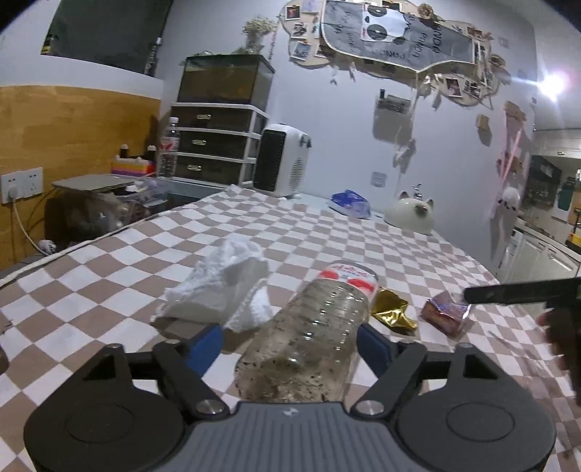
Work out which of the surface at [186, 247] and the surface at [427, 426] is closer to the camera. Answer: The surface at [427, 426]
Depth check: which is nearer the camera, the surface at [389, 286] or the surface at [354, 110]? Answer: The surface at [389, 286]
How much distance lies between the surface at [230, 58] and the surface at [389, 286], point to point? A rough figure will do. Say it as you would aloud. Answer: Ninety-two centimetres
Does the surface at [239, 99] sit beyond the 100 centimetres mark from the camera? Answer: No
Of the surface at [167, 257] and the surface at [230, 58], which is a longer way from the camera? Answer: The surface at [230, 58]
Between the surface at [354, 110] and the surface at [239, 99], how far is it? A rough figure will do. Say it as you would aloud. Answer: Forty-four centimetres
Say how far the surface at [167, 257] is from the surface at [186, 247]. A rough figure will do. Say it as you would aloud. Answer: Five centimetres
